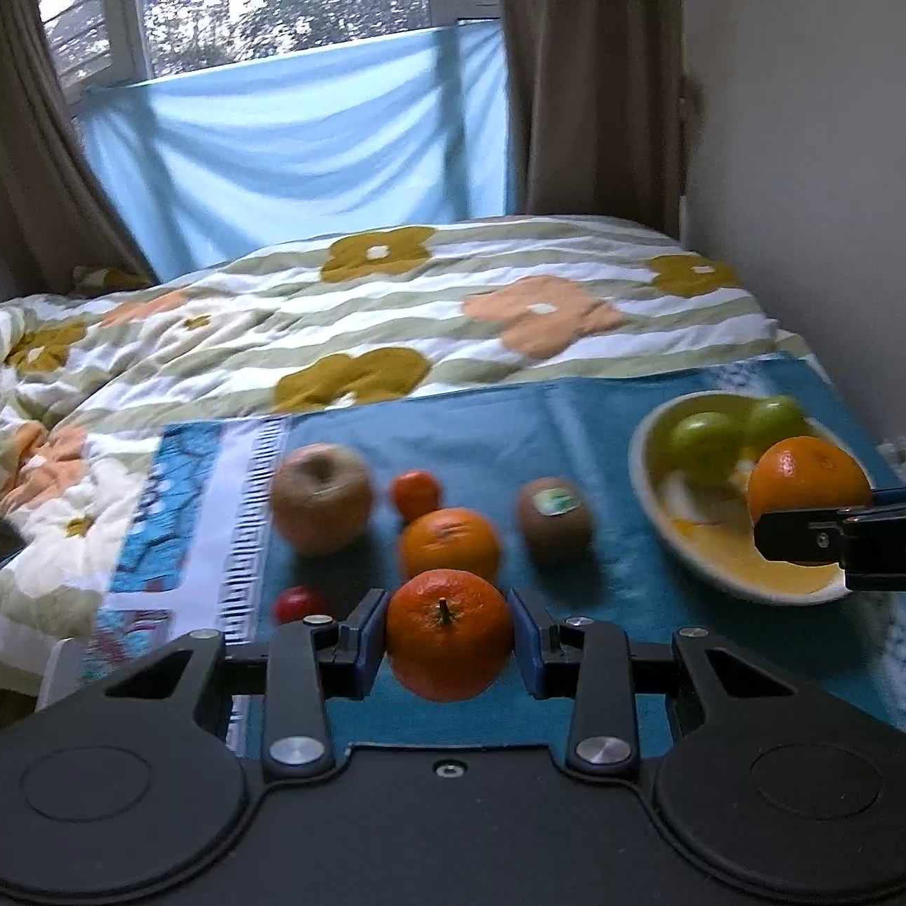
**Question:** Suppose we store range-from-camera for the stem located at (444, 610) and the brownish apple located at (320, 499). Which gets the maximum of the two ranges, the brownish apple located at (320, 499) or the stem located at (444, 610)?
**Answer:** The brownish apple

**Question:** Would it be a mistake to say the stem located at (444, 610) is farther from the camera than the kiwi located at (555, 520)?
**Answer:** Yes

